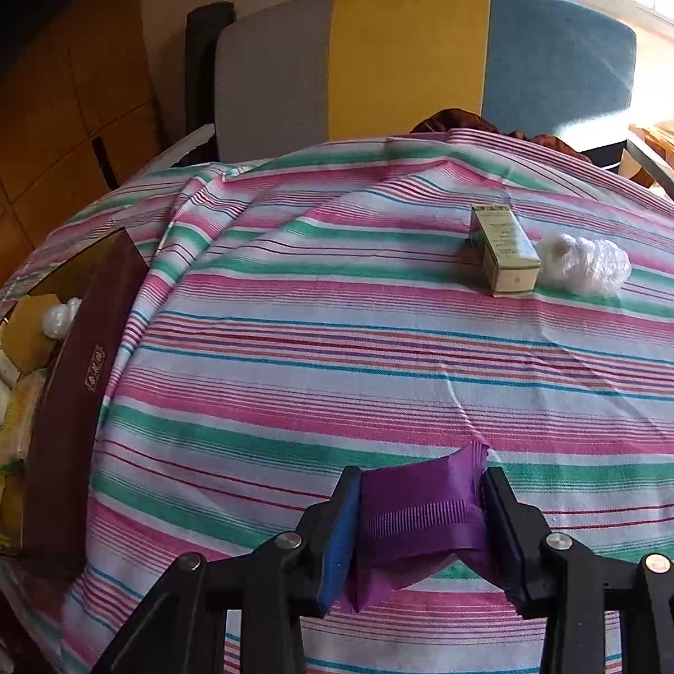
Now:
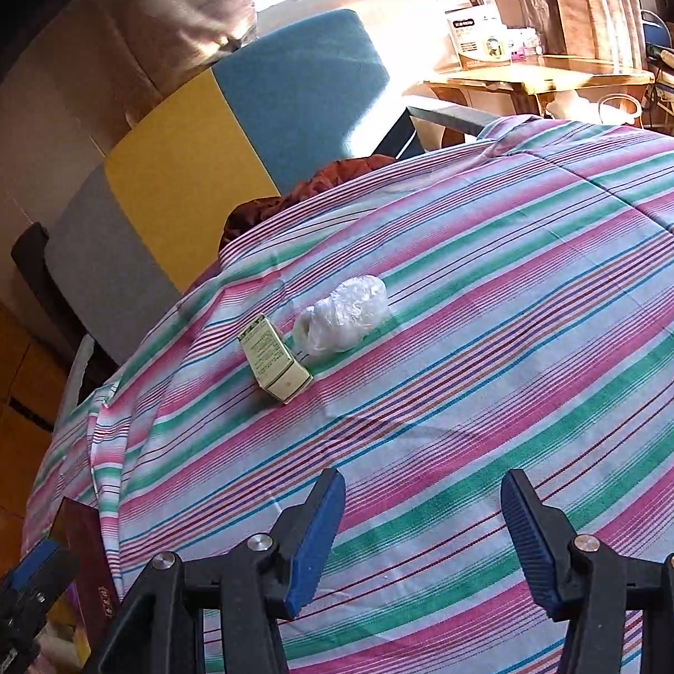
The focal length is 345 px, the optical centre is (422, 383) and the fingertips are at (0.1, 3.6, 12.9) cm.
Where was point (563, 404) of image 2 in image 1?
out of view
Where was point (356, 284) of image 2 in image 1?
[617, 250]
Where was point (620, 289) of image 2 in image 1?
out of view
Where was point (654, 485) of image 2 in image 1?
out of view
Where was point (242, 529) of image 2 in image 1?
[382, 387]
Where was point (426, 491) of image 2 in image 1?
[616, 457]
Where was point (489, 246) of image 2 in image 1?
out of view
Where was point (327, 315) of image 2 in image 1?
[589, 254]
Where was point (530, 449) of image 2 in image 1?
out of view
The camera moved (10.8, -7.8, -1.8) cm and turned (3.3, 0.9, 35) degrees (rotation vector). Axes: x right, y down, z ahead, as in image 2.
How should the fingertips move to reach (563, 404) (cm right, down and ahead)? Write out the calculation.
Same point in image 1: out of view, so can't triangulate
Depth ≈ 18.6 cm
Right of the camera ≈ 8.1 cm
Down from the camera ≈ 1.2 cm
From the fingertips = (right, down, depth) - fingertips = (8.1, 1.2, 18.6) - (0.1, 3.6, 12.9) = (8.0, -2.4, 5.7) cm
Between the fingers? no
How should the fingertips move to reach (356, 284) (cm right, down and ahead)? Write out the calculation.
Same point in image 1: (617, 250)
Lens distortion: too large to triangulate
Depth ≈ 23.7 cm
Right of the camera ≈ -4.7 cm
Down from the camera ≈ -7.1 cm
From the fingertips = (right, down, depth) - fingertips = (-4.7, -7.1, 23.7) - (0.1, 3.6, 12.9) = (-4.8, -10.7, 10.8) cm
Between the fingers? no
